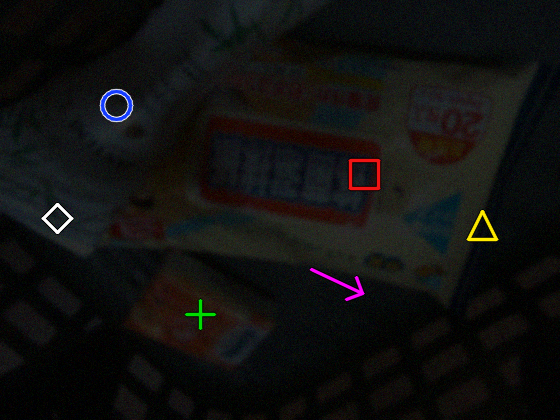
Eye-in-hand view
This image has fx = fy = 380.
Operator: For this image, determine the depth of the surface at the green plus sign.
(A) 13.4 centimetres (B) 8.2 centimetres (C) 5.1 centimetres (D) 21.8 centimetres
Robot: (D)
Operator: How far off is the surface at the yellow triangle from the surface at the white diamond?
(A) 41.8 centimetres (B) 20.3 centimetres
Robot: (B)
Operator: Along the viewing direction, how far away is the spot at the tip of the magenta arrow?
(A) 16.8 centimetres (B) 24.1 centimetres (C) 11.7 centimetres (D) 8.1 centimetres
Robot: (B)
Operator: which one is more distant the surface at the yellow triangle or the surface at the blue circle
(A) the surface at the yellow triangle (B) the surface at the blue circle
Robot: (A)
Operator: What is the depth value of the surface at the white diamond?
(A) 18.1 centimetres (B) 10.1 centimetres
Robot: (A)
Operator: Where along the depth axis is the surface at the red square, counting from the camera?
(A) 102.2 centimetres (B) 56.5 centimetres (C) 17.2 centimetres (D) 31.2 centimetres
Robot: (C)
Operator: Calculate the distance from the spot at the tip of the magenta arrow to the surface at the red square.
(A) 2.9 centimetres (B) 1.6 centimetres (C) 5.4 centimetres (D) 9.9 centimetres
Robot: (D)
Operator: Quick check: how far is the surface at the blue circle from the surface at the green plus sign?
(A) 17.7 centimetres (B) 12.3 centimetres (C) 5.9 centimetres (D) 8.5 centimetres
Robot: (B)
